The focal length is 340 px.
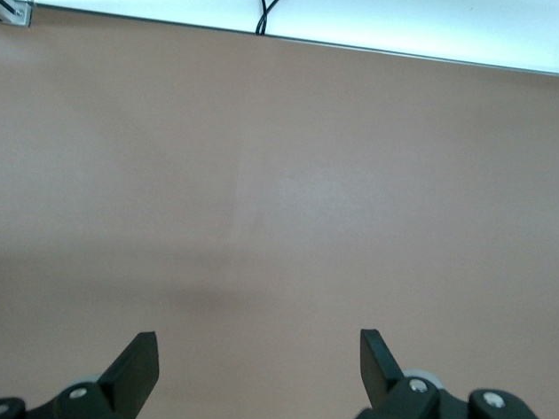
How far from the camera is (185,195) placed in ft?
2.052

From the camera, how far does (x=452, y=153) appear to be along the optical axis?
0.639 metres

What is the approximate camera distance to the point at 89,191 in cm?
62.1

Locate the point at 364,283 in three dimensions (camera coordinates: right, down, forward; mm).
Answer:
(156, 136, 629)

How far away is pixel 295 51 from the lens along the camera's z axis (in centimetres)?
63.6

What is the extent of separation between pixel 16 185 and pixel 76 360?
334 mm

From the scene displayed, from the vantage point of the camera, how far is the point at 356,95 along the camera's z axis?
2.091 feet

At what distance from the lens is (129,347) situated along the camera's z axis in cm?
13.3

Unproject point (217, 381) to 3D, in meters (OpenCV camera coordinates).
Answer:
(-0.112, 0.313, 0.618)

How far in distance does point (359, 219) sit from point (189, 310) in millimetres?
352

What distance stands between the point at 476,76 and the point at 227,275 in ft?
1.960

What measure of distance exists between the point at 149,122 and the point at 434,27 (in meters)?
0.558

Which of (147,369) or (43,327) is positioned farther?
(43,327)

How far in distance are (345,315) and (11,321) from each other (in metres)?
0.601

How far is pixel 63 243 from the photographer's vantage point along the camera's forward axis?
0.617 m

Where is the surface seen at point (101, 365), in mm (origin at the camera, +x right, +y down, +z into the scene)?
(-321, 282, 614)

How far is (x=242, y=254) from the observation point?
62.6 cm

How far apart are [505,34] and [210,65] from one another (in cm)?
55.6

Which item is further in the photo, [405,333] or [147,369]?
[405,333]

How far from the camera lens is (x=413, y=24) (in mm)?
634
